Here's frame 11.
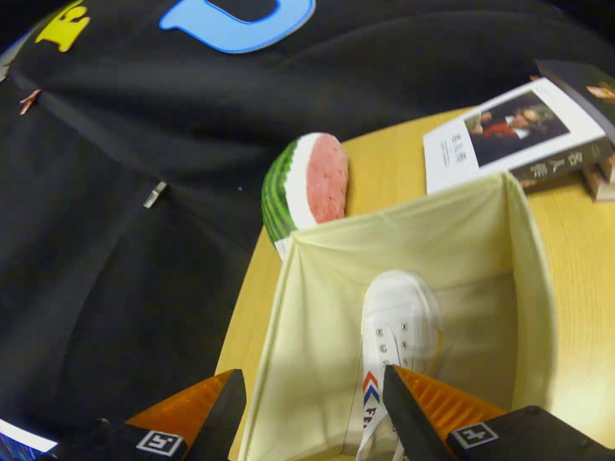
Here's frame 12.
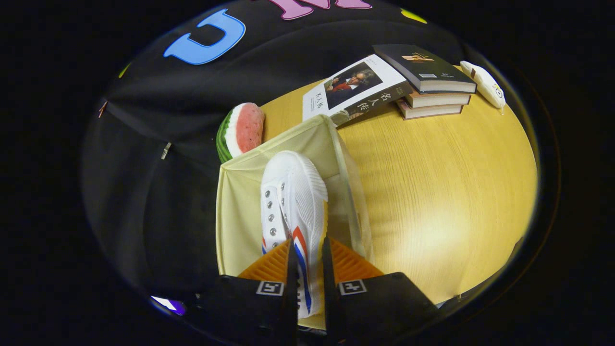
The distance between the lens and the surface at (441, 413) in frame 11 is 2.9 inches.
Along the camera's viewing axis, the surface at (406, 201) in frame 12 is 9.6 inches out.
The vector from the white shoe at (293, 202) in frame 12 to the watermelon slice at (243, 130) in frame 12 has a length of 14.1 inches.
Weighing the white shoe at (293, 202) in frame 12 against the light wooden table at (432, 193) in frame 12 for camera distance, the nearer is the white shoe.
